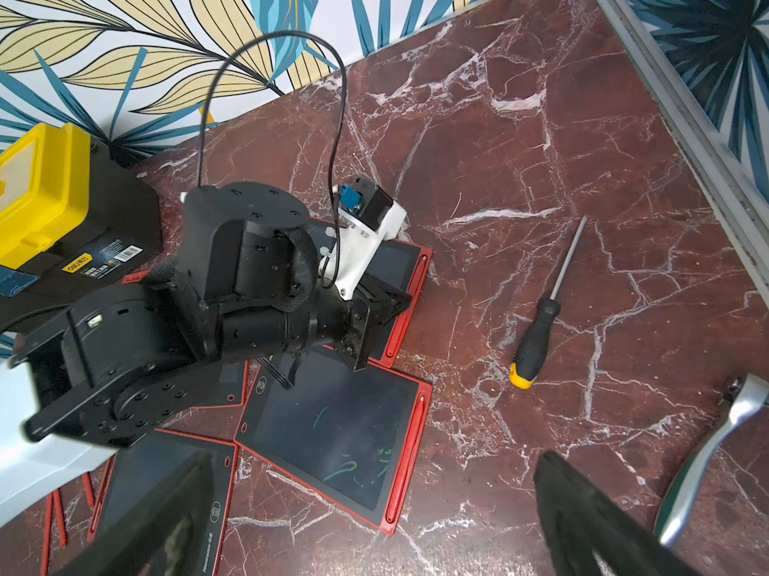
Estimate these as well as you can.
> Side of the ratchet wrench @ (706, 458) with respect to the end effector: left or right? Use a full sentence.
In the photo, the ratchet wrench @ (706, 458) is found to the right of the gripper.
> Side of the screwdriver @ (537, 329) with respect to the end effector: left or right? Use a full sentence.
In the photo, the screwdriver @ (537, 329) is found to the right of the gripper.
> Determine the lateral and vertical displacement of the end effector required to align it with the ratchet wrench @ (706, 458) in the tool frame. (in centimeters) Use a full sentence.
To line the gripper up with the ratchet wrench @ (706, 458) in its own frame, it should move 26.2 cm right and 14.0 cm down.
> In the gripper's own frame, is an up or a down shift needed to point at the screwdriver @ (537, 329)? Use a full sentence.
In the gripper's frame, pointing straight at the screwdriver @ (537, 329) requires the gripper to move down.
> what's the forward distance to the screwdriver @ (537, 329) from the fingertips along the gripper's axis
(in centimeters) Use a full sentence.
Projected onto the approach axis, the distance from the fingertips to the screwdriver @ (537, 329) comes to 20.5 cm.
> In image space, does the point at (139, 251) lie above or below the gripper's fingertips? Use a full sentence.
In the picture, the point at (139, 251) is above the gripper's fingertips.
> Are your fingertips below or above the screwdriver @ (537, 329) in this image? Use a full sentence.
In the image, the fingertips are below the screwdriver @ (537, 329).
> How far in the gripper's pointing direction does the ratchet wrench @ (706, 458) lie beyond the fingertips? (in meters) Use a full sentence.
To be level with the ratchet wrench @ (706, 458), the gripper must still advance 0.109 m.
